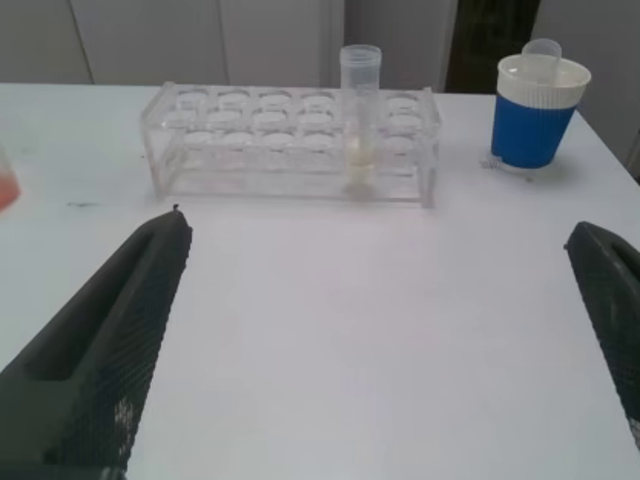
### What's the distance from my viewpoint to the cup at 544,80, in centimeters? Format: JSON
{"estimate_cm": 42.3}

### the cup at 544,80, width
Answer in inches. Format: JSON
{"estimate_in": 2.6}

